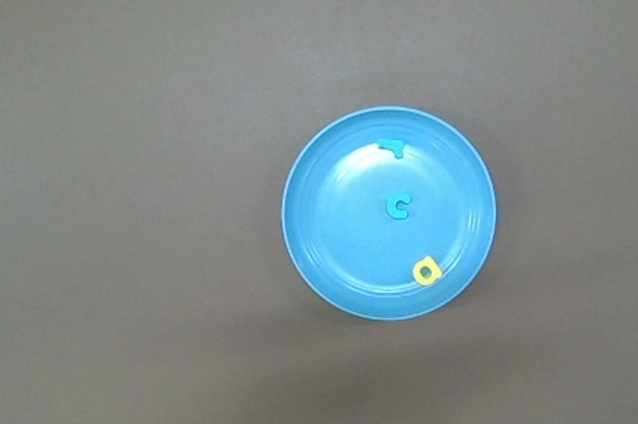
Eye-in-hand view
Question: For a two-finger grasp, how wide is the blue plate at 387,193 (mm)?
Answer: It's about 197 mm across.

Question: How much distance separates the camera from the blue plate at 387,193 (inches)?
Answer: Its depth is about 21.6 in.

